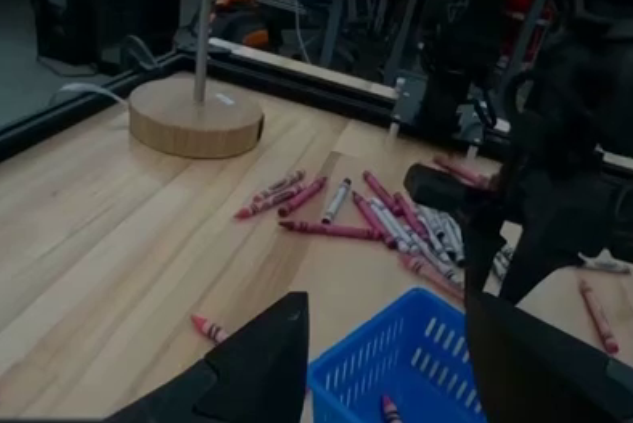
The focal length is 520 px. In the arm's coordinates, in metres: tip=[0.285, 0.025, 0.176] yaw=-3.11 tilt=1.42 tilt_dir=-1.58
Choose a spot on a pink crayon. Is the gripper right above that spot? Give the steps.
Pink crayon: at (293, 205)
Going straight down, the gripper lands: below the image
Gap right in the image ~ -0.027 m
Gap up in the image ~ 0.348 m
Image right, in the arm's axes = (cos(yaw), sin(yaw)) = (cos(-3.11), sin(-3.11)) = (-1.000, -0.032)
Image up, in the arm's axes = (-sin(yaw), cos(yaw)) = (0.032, -1.000)
Move = gap right * image right + gap up * image up = -0.027 * (-1.000, -0.032) + 0.348 * (0.032, -1.000) = (0.038, -0.347) m
Target = tip + move = (0.285, 0.025) + (0.038, -0.347) = (0.323, -0.322) m
Distance to move = sqrt(0.038**2 + (-0.347)**2) = 0.349 m
Lined up (within 0.02 m)? 0.349 >= 0.02, so no
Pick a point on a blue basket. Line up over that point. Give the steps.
Blue basket: at (400, 359)
Going straight down, the gripper lands: below the image
Gap right in the image ~ 0.060 m
Gap up in the image ~ 0.167 m
Image right, in the arm's axes = (cos(yaw), sin(yaw)) = (cos(-3.11), sin(-3.11)) = (-1.000, -0.032)
Image up, in the arm's axes = (-sin(yaw), cos(yaw)) = (0.032, -1.000)
Move = gap right * image right + gap up * image up = 0.060 * (-1.000, -0.032) + 0.167 * (0.032, -1.000) = (-0.055, -0.169) m
Target = tip + move = (0.285, 0.025) + (-0.055, -0.169) = (0.230, -0.144) m
Distance to move = sqrt((-0.055)**2 + (-0.169)**2) = 0.178 m
Already lined up (within 0.02 m)? 0.178 >= 0.02, so no
